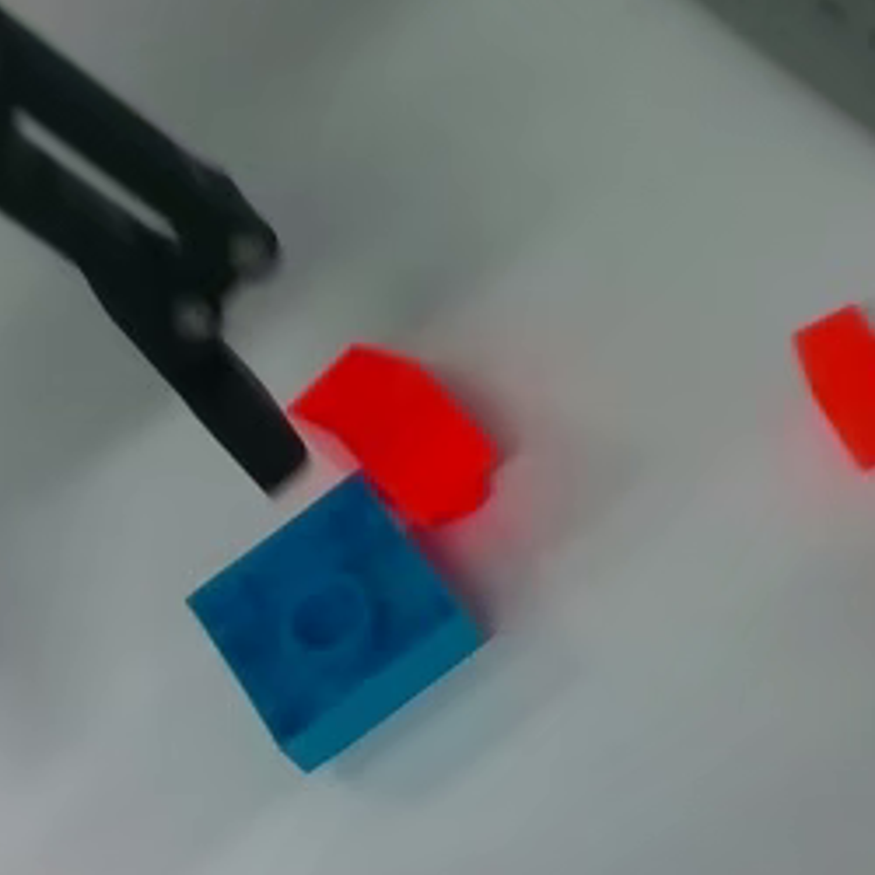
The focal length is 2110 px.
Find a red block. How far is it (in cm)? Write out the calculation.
Position in the image: (404, 428)
Opposite edges: (368, 476), (449, 389)
Span in the image = sqrt((449 - 368)^2 + (476 - 389)^2) = 119 px
Real span: about 1.7 cm
Distance from the camera = focal length * real span / span in the image = 2110 * 1.7 / 119 = 30.1 cm
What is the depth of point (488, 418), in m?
0.320
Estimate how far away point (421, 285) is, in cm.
33.8
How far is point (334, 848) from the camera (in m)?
0.294
